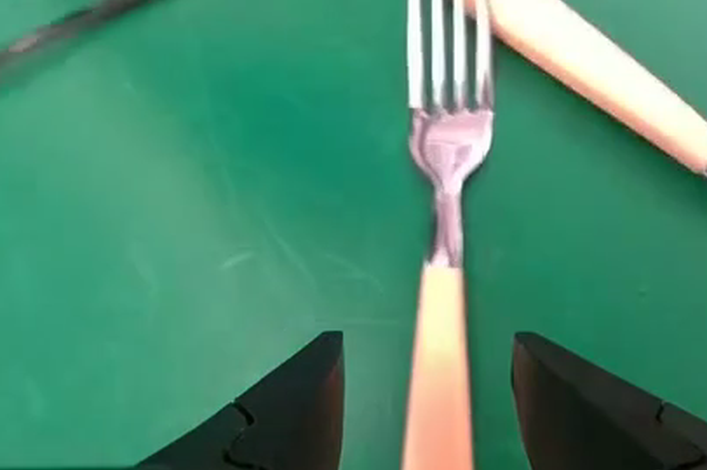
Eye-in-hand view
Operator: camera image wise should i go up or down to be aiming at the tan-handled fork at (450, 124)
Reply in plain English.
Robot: Seen from the hand camera, aiming at the tan-handled fork at (450, 124) calls for a shift up.
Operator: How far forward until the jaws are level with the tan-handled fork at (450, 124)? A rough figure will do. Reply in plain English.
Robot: The along-axis distance from the fingertips to the tan-handled fork at (450, 124) works out to 63mm.
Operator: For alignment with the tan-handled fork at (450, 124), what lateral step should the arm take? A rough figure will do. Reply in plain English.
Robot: Seen from the wrist camera, the tan-handled fork at (450, 124) is offset from the fingertips by 10mm to the right.
